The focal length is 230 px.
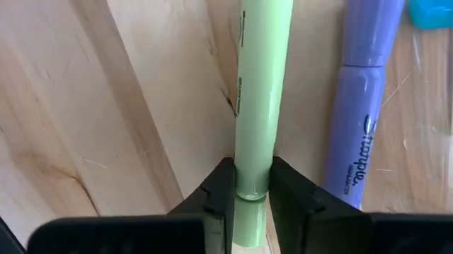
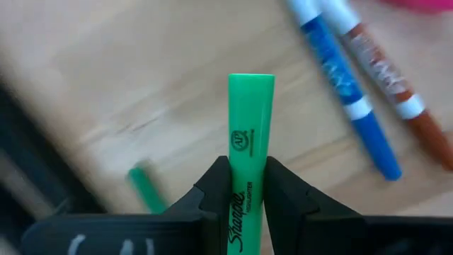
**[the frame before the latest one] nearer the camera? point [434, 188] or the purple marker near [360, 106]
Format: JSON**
{"value": "purple marker near [360, 106]"}

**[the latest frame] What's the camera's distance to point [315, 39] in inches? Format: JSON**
{"value_in": 4.3}

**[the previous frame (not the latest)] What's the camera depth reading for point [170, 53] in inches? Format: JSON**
{"value_in": 3.5}

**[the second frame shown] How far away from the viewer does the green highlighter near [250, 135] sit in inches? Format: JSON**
{"value_in": 3.2}

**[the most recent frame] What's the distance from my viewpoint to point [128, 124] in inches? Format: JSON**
{"value_in": 5.5}

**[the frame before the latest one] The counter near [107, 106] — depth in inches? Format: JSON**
{"value_in": 3.7}

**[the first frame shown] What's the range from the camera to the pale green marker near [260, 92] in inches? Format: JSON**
{"value_in": 3.1}

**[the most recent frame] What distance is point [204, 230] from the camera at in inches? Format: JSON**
{"value_in": 1.4}

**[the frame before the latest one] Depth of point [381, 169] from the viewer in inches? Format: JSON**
{"value_in": 4.2}

